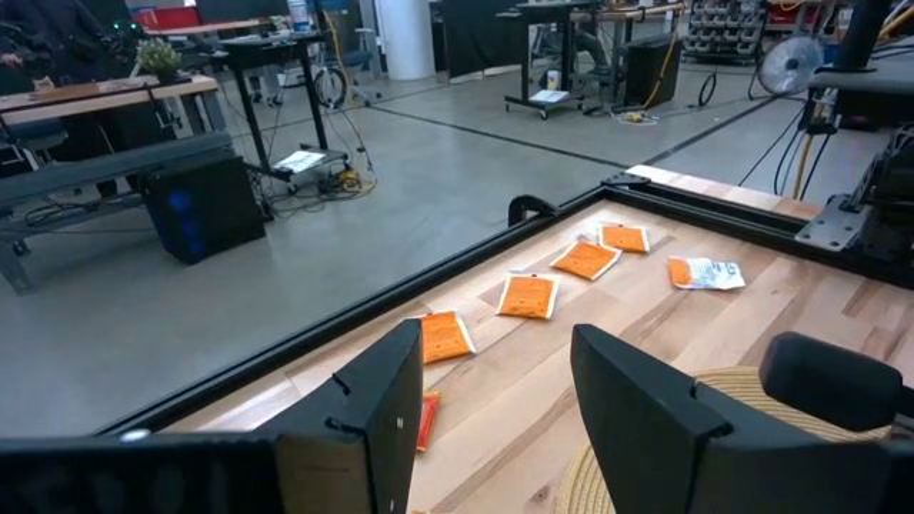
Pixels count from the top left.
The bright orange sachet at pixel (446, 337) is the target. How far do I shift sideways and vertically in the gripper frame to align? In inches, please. The gripper should go 1.1 inches to the left and 7.5 inches down.
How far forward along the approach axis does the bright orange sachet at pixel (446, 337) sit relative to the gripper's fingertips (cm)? 34.2 centimetres or so.
